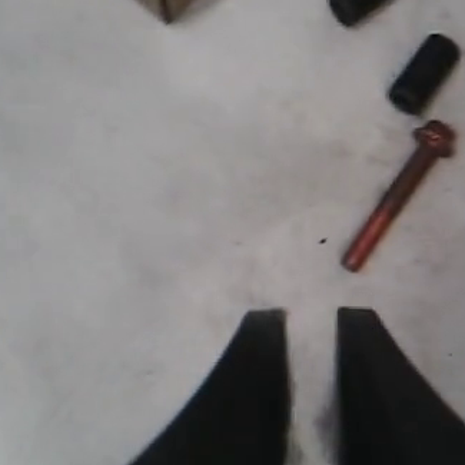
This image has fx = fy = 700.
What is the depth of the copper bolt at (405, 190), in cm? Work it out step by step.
Physical span ≈ 7.0 cm
Edge pixels: (361, 269), (444, 124)
Span in pixels = sqrt((444 - 361)^2 + (269 - 124)^2) = 167 px
Distance = focal length * physical span / span in pixels = 700 * 7.0 / 167 = 29.3 cm
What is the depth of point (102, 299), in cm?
28.6
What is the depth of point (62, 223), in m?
0.291
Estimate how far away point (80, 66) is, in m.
0.306
